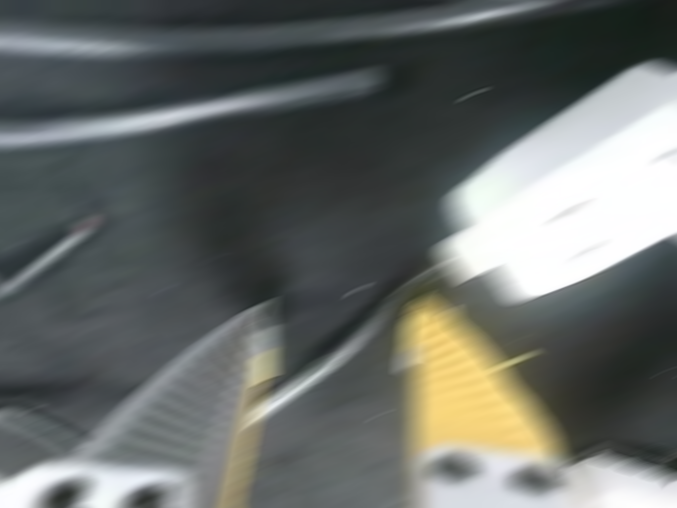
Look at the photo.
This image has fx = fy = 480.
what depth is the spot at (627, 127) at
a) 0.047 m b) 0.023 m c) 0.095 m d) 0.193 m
c) 0.095 m
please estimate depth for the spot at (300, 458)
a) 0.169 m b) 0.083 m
a) 0.169 m
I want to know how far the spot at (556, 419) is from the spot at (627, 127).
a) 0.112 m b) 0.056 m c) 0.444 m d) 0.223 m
a) 0.112 m
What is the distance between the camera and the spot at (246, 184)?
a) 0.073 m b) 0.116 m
b) 0.116 m
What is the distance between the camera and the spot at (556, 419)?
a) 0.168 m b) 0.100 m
a) 0.168 m
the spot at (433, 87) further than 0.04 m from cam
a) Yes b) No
a) Yes
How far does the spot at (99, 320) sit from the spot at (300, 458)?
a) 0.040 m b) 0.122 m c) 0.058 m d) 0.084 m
d) 0.084 m
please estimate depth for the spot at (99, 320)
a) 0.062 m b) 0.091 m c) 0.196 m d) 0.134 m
d) 0.134 m
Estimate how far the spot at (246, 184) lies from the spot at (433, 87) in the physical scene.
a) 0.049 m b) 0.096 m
a) 0.049 m
